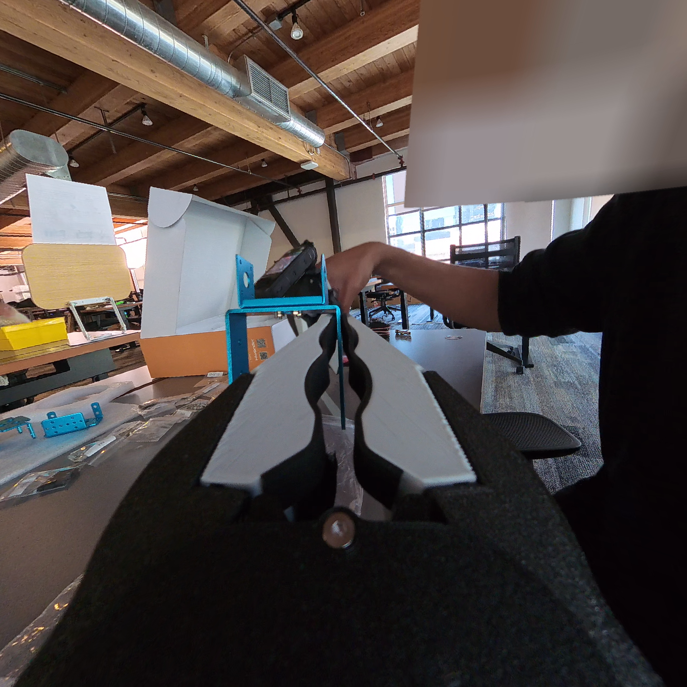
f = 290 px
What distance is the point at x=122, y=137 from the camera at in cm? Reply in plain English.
Close to 443.8 centimeters.
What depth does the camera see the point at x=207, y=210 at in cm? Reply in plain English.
About 63.6 centimeters.
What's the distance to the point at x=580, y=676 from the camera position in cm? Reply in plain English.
The point at x=580, y=676 sits about 3.7 centimeters away.
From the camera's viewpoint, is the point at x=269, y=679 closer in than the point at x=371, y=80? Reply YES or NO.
YES.
